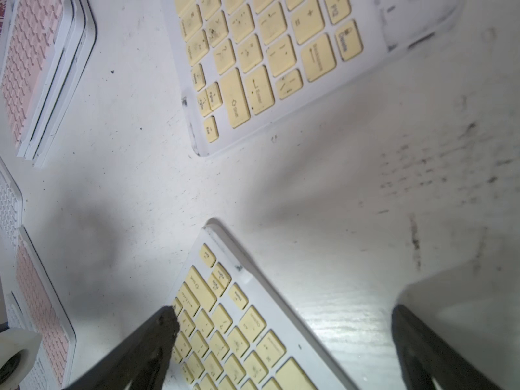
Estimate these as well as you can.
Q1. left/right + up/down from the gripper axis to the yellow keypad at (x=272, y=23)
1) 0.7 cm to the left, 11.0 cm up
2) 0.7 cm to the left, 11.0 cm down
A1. 1

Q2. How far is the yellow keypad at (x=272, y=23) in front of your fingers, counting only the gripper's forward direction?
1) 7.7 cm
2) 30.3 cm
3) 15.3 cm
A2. 1

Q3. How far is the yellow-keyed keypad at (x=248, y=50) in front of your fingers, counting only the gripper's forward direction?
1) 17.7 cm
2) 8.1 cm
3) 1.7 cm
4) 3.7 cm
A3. 2

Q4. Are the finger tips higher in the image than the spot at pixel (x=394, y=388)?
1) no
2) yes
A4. 2

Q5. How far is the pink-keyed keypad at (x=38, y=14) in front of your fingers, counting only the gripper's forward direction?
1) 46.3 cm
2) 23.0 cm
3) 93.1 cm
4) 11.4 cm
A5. 2

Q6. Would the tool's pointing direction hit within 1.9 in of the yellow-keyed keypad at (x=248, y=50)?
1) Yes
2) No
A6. 2

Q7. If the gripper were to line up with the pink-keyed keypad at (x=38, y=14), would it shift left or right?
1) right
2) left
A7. 2

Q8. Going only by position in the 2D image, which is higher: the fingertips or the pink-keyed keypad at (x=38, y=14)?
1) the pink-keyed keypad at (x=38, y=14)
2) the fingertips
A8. 1

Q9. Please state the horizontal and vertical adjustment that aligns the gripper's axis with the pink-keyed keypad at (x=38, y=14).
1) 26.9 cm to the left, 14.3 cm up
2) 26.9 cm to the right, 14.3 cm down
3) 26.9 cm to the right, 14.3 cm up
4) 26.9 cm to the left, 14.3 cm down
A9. 1

